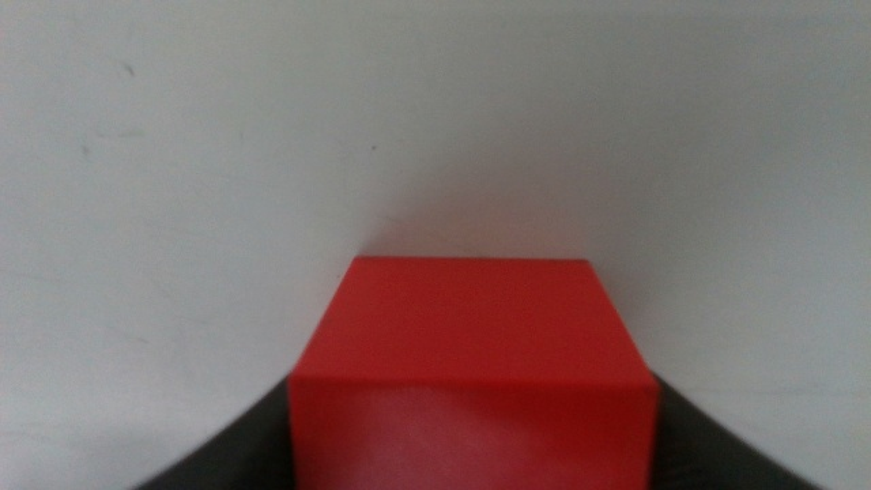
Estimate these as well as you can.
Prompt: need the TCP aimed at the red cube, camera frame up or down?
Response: Up.

